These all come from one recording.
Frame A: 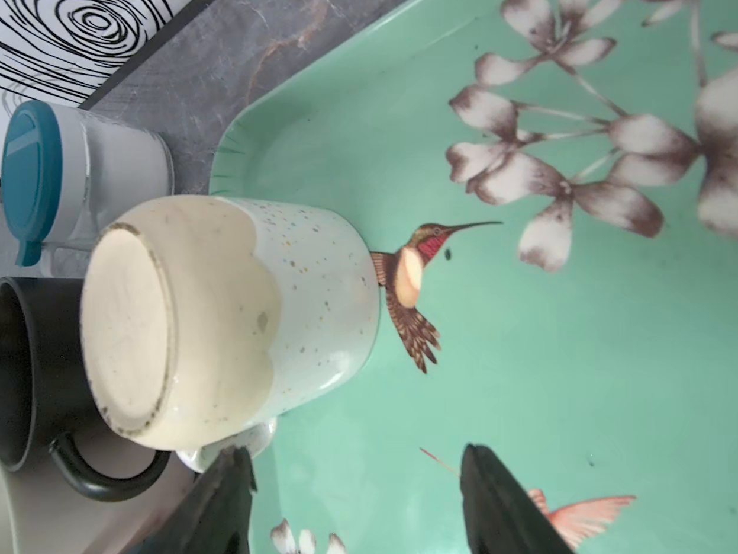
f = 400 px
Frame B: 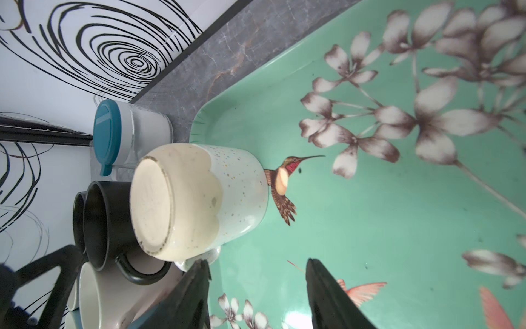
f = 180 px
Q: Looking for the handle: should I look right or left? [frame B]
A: Left.
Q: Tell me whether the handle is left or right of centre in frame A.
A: Left.
